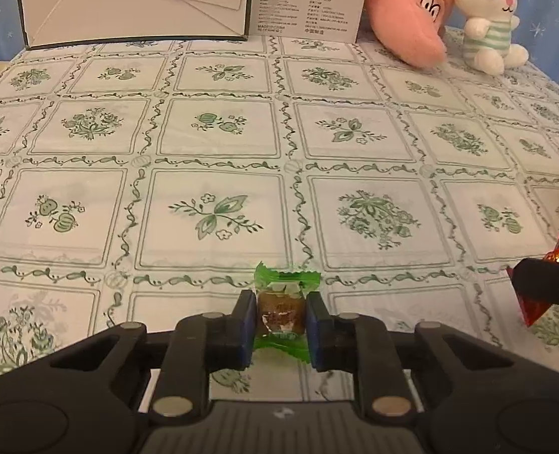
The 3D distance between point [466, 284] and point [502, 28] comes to 38.7 cm.
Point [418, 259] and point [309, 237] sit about 6.8 cm from each other.
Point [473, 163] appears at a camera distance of 28.0 cm.
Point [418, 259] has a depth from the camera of 21.4 cm.
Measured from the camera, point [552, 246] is 23.2 cm away.
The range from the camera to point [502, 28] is 37.8 cm.
